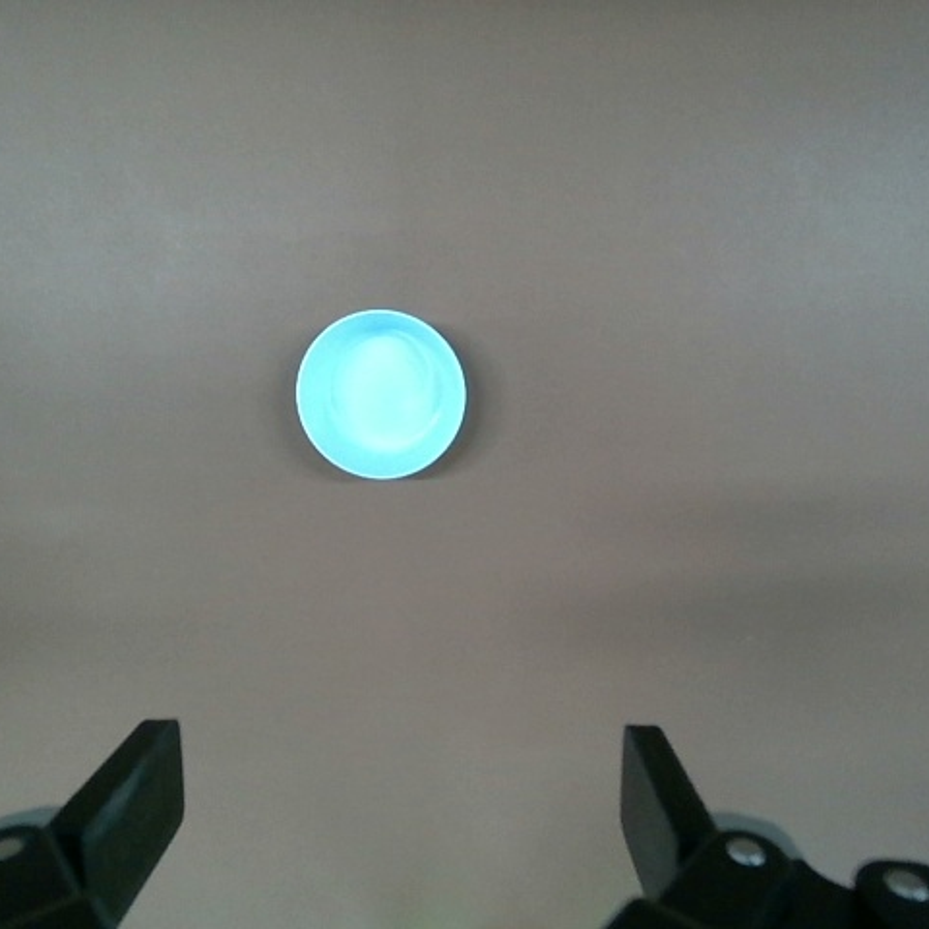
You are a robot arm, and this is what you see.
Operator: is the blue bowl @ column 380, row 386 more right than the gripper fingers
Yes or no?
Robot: no
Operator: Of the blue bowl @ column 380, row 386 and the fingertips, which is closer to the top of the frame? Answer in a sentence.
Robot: The blue bowl @ column 380, row 386 is closer to the top edge than the fingertips.
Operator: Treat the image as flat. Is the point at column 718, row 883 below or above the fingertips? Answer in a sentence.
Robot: In the image, the point at column 718, row 883 is below the fingertips.
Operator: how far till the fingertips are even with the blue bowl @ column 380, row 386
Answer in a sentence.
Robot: The approach depth from the fingertips to the blue bowl @ column 380, row 386 is about 41.6 cm.
